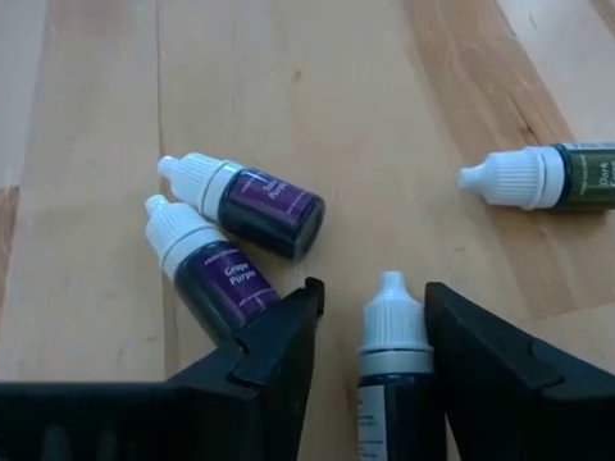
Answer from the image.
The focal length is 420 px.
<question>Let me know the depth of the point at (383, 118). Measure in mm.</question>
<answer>roughly 142 millimetres</answer>
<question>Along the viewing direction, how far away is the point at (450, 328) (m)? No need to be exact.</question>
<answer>roughly 0.08 metres</answer>
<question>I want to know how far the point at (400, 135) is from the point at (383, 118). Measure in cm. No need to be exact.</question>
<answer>roughly 1 centimetre</answer>
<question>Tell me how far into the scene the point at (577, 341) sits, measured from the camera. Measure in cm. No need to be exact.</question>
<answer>roughly 11 centimetres</answer>
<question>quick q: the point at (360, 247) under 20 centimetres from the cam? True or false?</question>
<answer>true</answer>
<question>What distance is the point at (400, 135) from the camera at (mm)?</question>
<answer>roughly 139 millimetres</answer>
